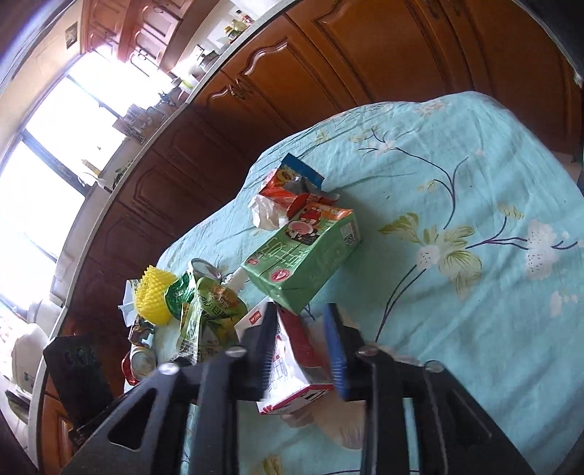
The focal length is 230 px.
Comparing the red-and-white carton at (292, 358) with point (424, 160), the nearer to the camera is the red-and-white carton at (292, 358).
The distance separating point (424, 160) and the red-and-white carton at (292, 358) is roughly 7.8 in.
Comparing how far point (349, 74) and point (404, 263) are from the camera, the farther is point (349, 74).
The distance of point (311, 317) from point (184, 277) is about 8.7 in.
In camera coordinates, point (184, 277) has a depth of 11.9 in.
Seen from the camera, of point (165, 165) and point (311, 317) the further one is point (165, 165).
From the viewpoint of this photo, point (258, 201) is 9.2 in away.
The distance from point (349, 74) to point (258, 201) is 27.3 in.
